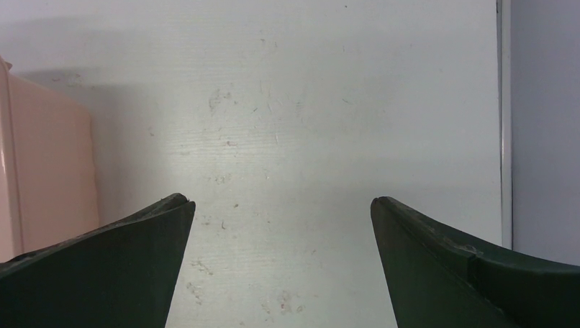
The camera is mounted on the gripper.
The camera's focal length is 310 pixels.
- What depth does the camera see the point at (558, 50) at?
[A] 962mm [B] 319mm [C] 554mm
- B
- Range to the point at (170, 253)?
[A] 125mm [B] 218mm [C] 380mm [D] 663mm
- A
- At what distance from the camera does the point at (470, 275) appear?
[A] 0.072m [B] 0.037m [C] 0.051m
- A
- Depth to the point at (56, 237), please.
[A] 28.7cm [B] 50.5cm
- A
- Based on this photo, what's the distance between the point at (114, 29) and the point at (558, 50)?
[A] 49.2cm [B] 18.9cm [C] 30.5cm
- A
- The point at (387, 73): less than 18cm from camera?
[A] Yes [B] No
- B
